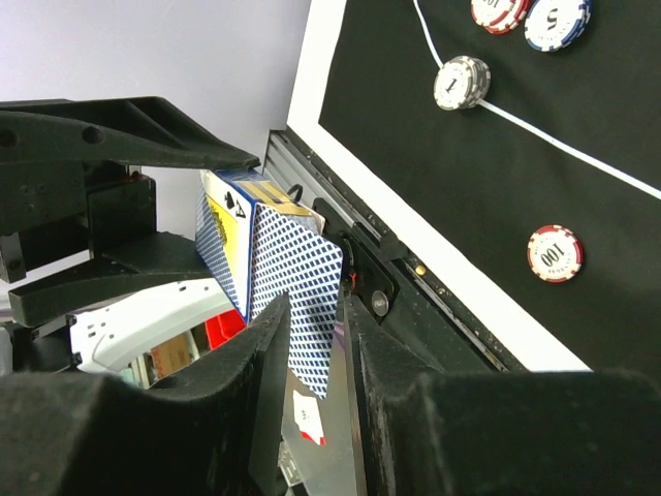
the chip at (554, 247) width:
38 millimeters.
